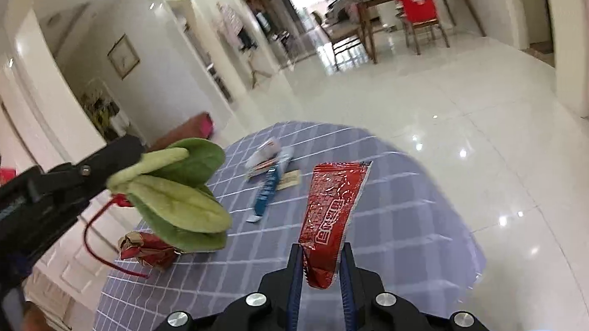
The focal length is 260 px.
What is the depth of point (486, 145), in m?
1.092
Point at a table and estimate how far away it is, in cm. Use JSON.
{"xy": [403, 230], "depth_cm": 17.9}
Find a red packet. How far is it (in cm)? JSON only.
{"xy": [334, 213], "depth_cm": 12.5}
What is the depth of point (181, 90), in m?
2.674
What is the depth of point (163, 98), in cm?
269.3
